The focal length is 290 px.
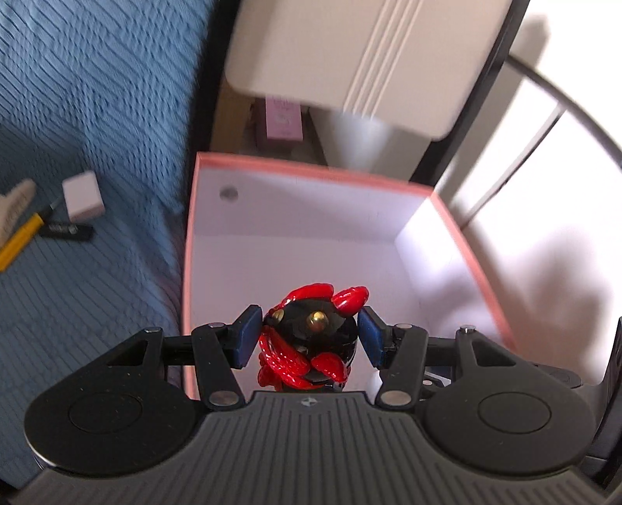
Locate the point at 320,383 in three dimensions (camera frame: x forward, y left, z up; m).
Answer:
(0.132, -0.005, -0.068)

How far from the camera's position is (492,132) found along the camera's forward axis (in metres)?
0.399

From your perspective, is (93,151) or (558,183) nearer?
(93,151)

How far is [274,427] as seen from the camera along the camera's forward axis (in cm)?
5.2

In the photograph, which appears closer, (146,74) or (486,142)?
(146,74)

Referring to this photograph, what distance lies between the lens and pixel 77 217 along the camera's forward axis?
0.884ft

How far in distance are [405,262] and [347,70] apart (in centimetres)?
28.7

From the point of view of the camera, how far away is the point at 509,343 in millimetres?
248

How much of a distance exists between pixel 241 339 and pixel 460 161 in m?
0.514

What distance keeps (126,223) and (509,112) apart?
587mm

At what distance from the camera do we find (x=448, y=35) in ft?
0.779

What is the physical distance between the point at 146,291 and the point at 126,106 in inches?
7.94

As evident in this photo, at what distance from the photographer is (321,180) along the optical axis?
0.315 metres

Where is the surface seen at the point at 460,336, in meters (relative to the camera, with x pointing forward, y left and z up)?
(0.090, -0.053, -0.032)

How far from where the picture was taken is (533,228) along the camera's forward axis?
345mm

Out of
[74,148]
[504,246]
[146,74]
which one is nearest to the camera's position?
[146,74]

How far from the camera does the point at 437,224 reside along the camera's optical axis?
369mm

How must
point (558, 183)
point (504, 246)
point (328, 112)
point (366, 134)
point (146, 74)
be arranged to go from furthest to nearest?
point (328, 112), point (366, 134), point (504, 246), point (558, 183), point (146, 74)

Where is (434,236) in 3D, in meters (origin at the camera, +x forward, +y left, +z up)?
(0.373, -0.167, 0.011)

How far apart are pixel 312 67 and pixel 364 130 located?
695 mm

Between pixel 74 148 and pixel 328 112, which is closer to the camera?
pixel 74 148

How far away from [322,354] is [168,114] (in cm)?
27.3

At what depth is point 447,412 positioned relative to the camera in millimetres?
52
